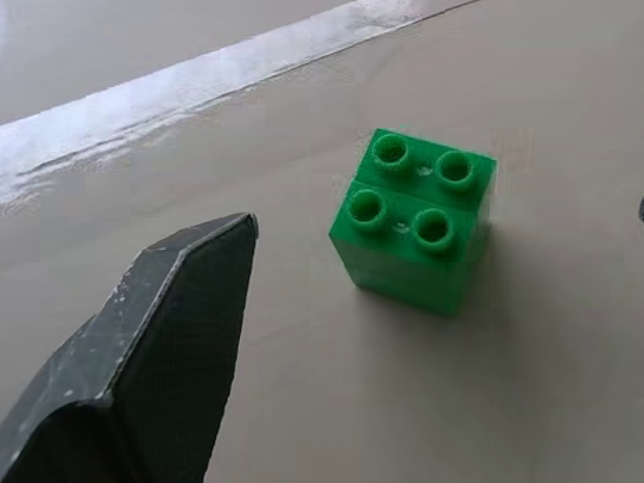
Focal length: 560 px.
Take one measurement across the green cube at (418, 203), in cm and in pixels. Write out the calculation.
Real size ≈ 4.1 cm
Edges: (387, 295), (439, 145)
Size in pixels = √((439 - 387)² + (295 - 145)²) = 159 px
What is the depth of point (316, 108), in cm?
17.5
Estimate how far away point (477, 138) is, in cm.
16.7
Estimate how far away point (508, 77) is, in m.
0.17
